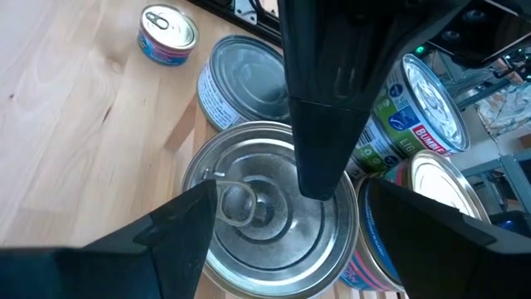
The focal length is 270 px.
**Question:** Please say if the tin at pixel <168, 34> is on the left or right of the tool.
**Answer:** left

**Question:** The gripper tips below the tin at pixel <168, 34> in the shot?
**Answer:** yep

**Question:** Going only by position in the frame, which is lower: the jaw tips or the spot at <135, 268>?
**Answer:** the spot at <135, 268>

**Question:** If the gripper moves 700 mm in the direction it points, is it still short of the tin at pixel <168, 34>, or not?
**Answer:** nope

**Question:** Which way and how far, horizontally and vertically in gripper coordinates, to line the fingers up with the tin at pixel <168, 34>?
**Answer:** left 149 mm, up 75 mm

